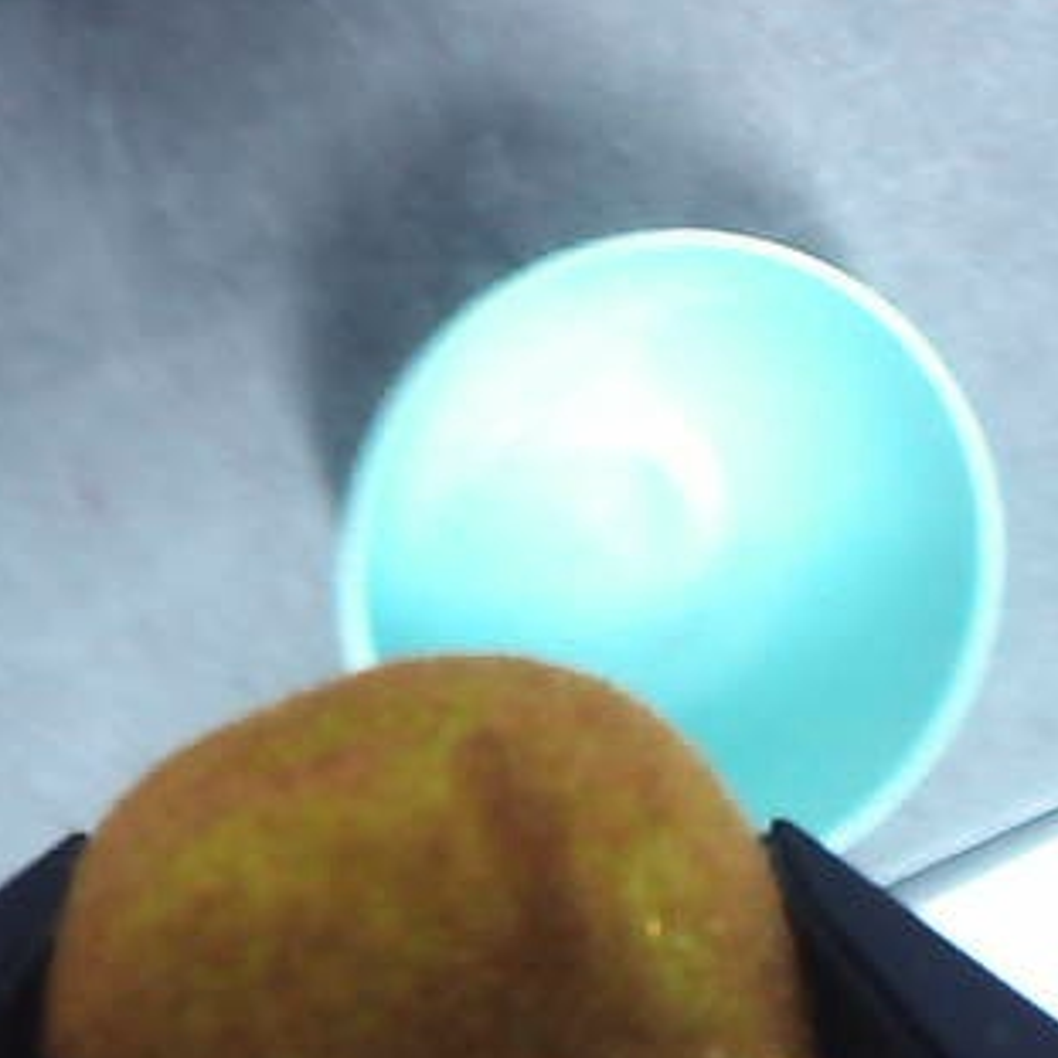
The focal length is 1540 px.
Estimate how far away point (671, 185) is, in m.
0.328
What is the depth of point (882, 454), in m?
0.309
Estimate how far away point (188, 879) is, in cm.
9.2
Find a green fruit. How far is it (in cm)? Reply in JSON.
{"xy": [430, 991], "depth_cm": 8.6}
